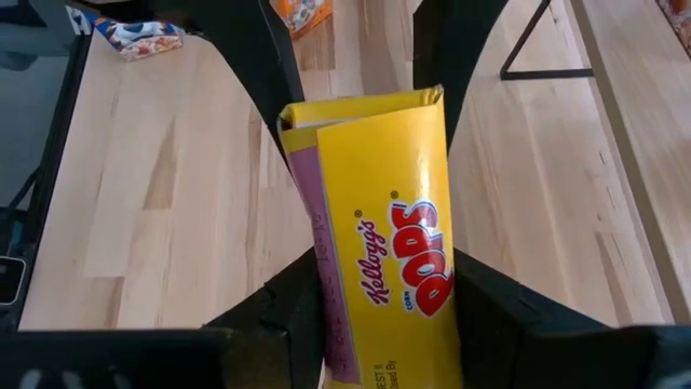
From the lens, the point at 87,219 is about 0.37 m away.
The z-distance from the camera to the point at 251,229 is 0.37 m.
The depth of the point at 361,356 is 0.08 m.
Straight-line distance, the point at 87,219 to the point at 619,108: 0.50 m.
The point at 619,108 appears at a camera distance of 0.25 m.
